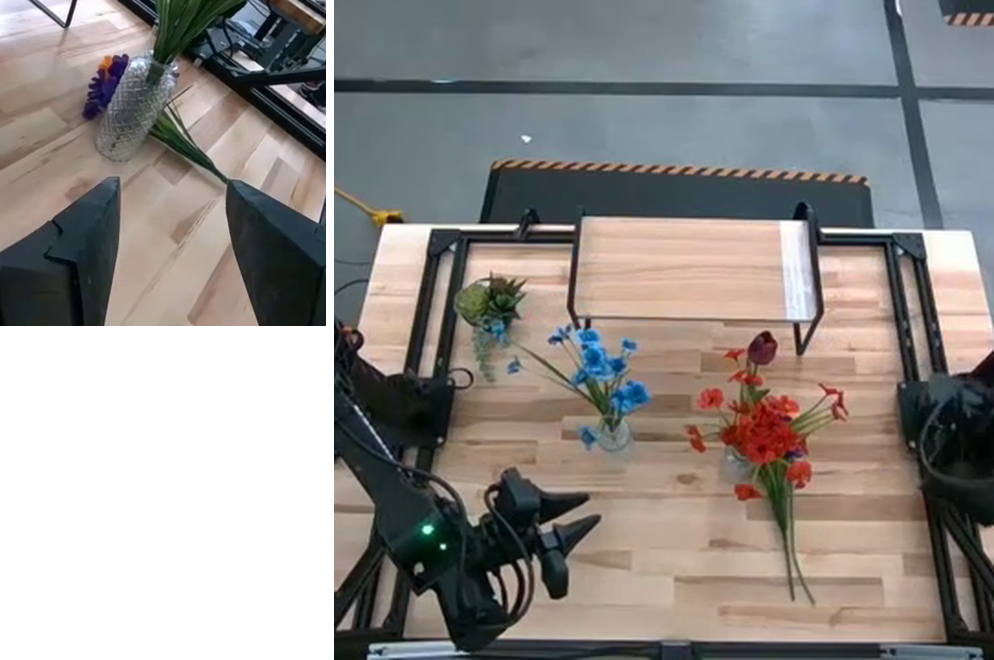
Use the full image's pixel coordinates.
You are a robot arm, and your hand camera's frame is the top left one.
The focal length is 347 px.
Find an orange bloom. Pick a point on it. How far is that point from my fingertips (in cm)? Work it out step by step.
Where the fingertips would meet: at (179, 197), depth: about 11.0 cm
Orange bloom: at (108, 81), depth: about 43.0 cm
Ahead = object depth - fingertip depth = 43.0 - 11.0 = 32.0 cm
Right of the fingertips: about -5.9 cm
Down from the fingertips: about -8.8 cm
Distance = sqrt(ahead^2 + right^2 + down^2) = sqrt(32.0^2 + (-5.9)^2 + (-8.8)^2) = 33.7 cm
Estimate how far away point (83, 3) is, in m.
0.64
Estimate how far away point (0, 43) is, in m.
0.46
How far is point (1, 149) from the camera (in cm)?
34.7
